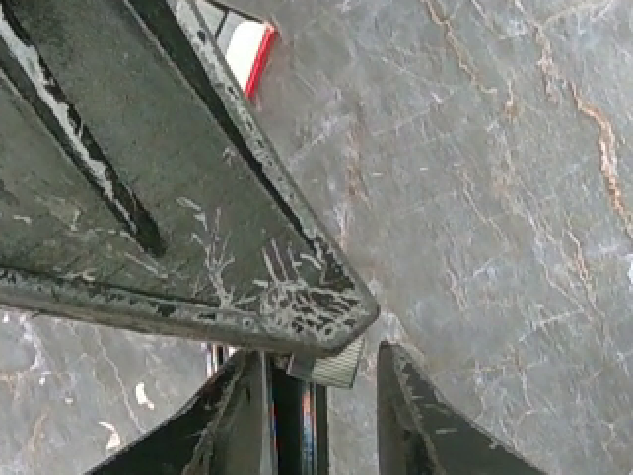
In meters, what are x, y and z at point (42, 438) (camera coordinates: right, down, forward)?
(-0.115, 0.085, 0.323)

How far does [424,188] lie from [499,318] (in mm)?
46

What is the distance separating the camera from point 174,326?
11.5cm

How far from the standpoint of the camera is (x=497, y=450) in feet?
0.30

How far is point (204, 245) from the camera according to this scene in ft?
0.38

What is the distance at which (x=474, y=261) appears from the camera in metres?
0.24

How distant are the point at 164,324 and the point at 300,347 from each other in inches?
0.87

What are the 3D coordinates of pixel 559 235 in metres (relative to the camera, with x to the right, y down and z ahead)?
(0.071, -0.001, 0.226)

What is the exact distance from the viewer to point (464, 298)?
0.24 metres

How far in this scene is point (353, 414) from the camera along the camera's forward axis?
0.26 m

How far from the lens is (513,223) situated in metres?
0.23

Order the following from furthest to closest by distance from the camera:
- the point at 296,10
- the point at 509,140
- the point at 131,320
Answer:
the point at 296,10
the point at 509,140
the point at 131,320

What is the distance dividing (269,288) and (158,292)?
0.67 inches

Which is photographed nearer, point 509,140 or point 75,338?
point 509,140

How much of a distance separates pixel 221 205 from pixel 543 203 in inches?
5.35

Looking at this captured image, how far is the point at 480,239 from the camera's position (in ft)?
0.78

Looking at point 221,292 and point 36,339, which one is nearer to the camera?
point 221,292

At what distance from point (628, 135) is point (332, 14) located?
3.94 inches

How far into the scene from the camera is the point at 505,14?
229mm

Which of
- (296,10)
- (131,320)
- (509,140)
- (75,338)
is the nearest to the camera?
(131,320)

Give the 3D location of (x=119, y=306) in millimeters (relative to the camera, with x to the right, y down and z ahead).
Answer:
(-28, 10, 110)

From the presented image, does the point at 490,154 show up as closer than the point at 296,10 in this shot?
Yes
